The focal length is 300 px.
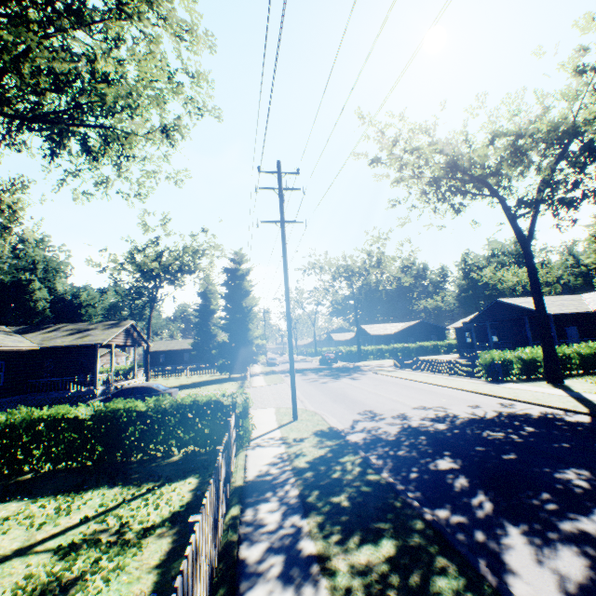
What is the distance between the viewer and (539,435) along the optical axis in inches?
352

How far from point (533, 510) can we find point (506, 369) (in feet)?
55.7

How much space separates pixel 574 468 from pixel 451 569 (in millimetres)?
5001

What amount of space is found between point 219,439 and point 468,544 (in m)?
6.81

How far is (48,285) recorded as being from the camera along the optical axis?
4928cm

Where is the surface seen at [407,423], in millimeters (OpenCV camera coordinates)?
(4125, 4722, 11234)

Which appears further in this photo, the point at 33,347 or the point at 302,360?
the point at 302,360

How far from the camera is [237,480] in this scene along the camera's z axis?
7086 millimetres

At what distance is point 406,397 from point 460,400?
106 inches

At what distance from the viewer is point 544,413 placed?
11234mm

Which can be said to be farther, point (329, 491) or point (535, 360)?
point (535, 360)

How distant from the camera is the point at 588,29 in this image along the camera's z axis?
47.6ft

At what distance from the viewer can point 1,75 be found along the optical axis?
10836 millimetres

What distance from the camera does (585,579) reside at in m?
3.74

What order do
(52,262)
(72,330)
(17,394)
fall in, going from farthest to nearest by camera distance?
(52,262), (72,330), (17,394)

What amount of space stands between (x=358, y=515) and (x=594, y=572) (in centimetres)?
312

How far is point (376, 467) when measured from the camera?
7.27m

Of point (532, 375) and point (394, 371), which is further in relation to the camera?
point (394, 371)

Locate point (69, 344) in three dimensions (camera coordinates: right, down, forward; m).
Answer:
(-17.19, 3.47, 22.41)

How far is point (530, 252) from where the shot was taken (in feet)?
61.7

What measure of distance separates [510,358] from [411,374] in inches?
309

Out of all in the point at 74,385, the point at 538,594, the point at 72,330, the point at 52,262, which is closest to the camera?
the point at 538,594

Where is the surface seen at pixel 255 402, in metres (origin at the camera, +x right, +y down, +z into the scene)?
(-2.52, 6.23, 17.73)
